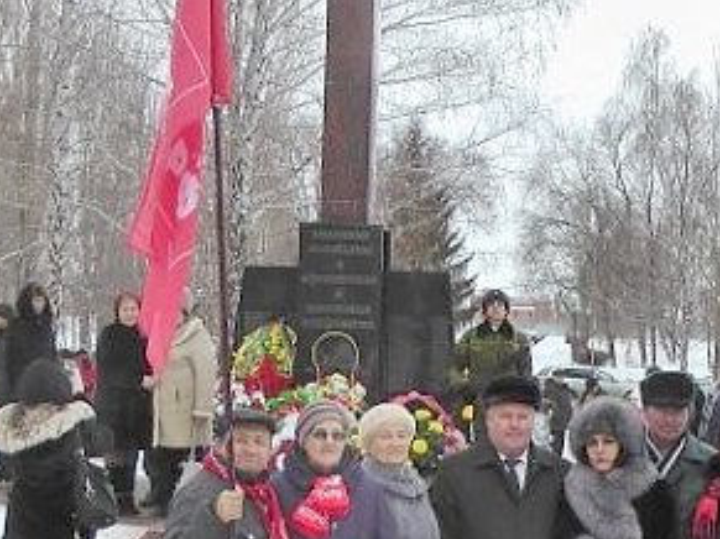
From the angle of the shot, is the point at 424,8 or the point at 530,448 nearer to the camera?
the point at 530,448

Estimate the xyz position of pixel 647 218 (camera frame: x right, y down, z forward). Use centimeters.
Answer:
(1127, -200, 5531)

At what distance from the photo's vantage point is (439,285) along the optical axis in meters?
11.0

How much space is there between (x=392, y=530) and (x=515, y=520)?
551mm

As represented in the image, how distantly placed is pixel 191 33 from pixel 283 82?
13.4 meters

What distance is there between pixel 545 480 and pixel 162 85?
572 inches

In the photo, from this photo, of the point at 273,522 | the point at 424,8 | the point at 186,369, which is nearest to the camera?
the point at 273,522

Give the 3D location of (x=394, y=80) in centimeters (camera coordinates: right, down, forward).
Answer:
(45, -245, 1852)

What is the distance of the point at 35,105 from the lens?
21165mm

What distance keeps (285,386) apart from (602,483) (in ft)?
19.1

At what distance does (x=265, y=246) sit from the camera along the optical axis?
22223 mm

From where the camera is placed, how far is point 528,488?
16.9 ft

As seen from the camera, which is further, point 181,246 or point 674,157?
point 674,157

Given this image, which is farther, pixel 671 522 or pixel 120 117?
pixel 120 117

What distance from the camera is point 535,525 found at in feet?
16.8

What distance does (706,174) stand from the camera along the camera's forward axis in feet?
175

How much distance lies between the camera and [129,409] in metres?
10.4

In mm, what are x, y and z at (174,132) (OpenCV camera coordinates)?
(-641, -476, 5026)

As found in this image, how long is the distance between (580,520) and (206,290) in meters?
15.6

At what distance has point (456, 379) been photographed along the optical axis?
10.1 meters

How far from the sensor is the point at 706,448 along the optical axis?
5388mm

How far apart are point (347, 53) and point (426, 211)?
9.37 m

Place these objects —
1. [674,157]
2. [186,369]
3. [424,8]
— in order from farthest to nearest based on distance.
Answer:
[674,157] > [424,8] > [186,369]
